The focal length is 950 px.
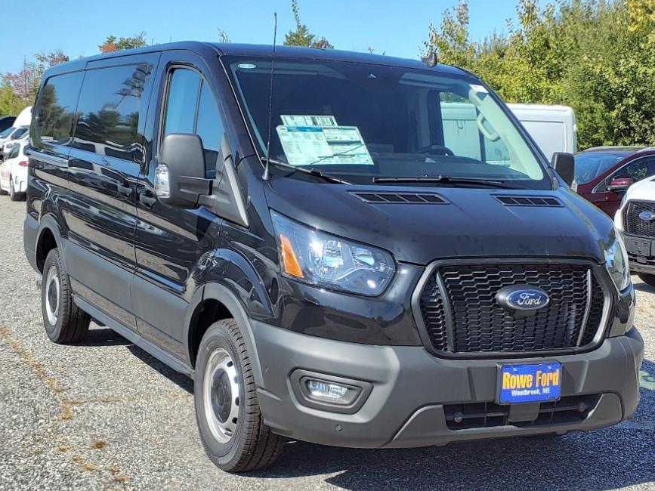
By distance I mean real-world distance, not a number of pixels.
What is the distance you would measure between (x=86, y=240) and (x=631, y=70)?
20.0 meters

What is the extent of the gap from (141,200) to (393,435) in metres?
2.31

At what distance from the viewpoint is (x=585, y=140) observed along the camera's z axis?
2517 cm

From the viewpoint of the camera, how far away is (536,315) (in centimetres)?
418

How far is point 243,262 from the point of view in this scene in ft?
14.4

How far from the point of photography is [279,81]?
16.8 ft

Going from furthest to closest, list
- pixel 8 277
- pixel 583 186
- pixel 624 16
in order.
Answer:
pixel 624 16 > pixel 583 186 > pixel 8 277

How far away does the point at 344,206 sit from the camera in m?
4.20

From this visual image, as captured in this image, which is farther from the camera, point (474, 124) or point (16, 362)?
point (16, 362)

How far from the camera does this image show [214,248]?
4.69m

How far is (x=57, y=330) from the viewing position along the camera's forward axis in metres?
7.21

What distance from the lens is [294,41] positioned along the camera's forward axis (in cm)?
2661

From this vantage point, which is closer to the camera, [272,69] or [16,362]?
[272,69]

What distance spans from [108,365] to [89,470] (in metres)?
2.13

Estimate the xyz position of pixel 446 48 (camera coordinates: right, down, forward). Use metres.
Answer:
(4.03, -6.64, 32.22)

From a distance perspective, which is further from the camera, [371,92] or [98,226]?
[98,226]

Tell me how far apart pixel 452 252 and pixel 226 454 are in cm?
149

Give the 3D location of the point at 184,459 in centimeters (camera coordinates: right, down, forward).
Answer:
(-72, 108, 480)

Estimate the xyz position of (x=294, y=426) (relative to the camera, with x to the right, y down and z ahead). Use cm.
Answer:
(-14, 78, 411)

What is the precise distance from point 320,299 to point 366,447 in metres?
0.67

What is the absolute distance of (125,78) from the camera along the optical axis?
614 centimetres

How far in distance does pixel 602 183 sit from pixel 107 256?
907 centimetres

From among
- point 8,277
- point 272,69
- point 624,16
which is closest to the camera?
point 272,69
